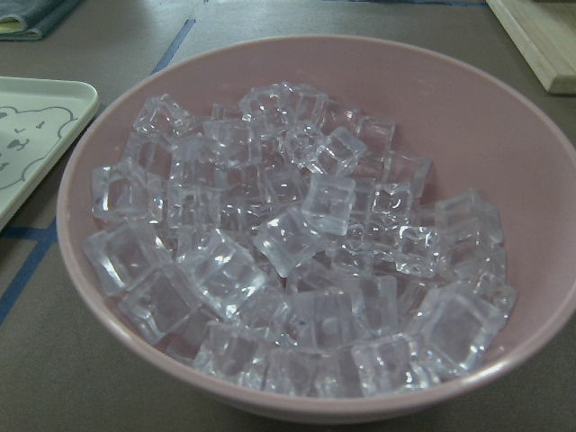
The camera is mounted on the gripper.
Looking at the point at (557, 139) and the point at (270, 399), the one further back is the point at (557, 139).
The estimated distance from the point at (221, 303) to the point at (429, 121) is 15.3 cm.
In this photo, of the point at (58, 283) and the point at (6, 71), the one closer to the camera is the point at (58, 283).
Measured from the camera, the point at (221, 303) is 15.7 cm away.
